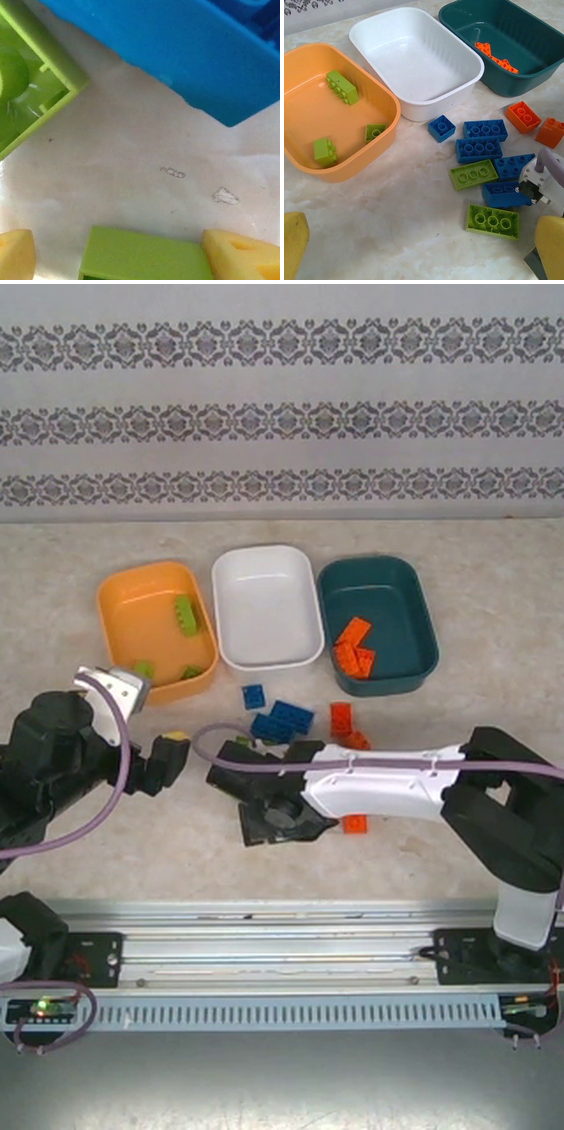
> From where this photo was taken, how far away is the little lime green brick at pixel x=144, y=264? I need it in millimetres. Return JSON.
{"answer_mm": 81}
> Calculate the distance from the spot at x=183, y=210 to the little lime green brick at pixel x=144, y=264. I need it in millimetres. Return JSON.
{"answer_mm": 20}
> Estimate how far from the lens the spot at x=19, y=106 is. I need it in millimetres. Return JSON.
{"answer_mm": 77}
> Nearer to camera: the spot at x=1, y=72, or the spot at x=188, y=247? Return JSON.
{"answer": "spot at x=1, y=72"}
> I'd like the distance from the camera to the spot at x=183, y=210. I need it in millimetres. Return JSON.
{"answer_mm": 93}
> How far is it from the spot at x=254, y=228 over to the spot at x=13, y=160? I need it in millimetres. Return JSON.
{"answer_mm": 70}
> From this vantage point, how far off is the spot at x=70, y=57? I need it in millimetres. Return JSON.
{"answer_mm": 78}
